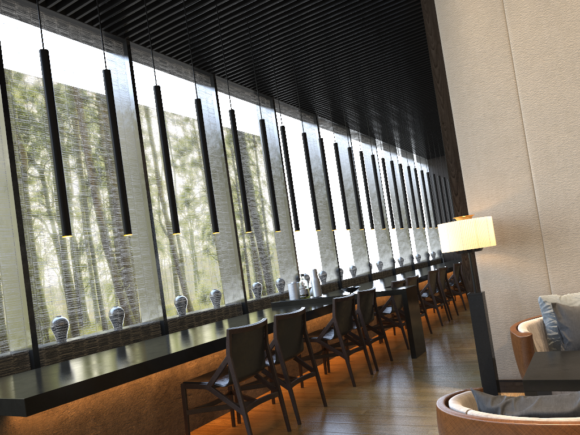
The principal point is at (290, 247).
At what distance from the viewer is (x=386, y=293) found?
18.2ft

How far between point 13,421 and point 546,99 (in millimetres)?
4022

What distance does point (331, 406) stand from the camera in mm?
4062

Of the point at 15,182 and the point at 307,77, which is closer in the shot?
the point at 15,182

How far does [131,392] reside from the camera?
352 cm

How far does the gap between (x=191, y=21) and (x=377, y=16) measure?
2157 mm

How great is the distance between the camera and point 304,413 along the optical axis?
4000 mm

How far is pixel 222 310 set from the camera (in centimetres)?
643

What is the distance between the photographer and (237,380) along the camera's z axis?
3.29 m

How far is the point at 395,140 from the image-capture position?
1248 centimetres

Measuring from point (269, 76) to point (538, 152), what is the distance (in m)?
4.55

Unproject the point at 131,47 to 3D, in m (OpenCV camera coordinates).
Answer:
(-1.82, -2.29, 5.73)

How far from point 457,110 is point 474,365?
238 cm

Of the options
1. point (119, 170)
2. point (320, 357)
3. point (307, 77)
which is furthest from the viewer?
point (307, 77)

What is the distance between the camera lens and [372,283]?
27.9 ft

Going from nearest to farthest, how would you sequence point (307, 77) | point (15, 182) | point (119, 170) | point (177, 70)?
point (119, 170) → point (15, 182) → point (177, 70) → point (307, 77)

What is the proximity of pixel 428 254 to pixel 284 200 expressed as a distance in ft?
24.9

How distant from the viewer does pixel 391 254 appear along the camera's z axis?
1191cm

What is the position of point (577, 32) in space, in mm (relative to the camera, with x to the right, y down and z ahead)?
(1987, -1484, 3466)

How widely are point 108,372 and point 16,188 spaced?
7.13 ft

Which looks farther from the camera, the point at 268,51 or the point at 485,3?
the point at 268,51

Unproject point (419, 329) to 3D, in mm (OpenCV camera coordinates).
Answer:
(1453, 922, 5630)

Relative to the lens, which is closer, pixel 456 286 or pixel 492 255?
pixel 492 255
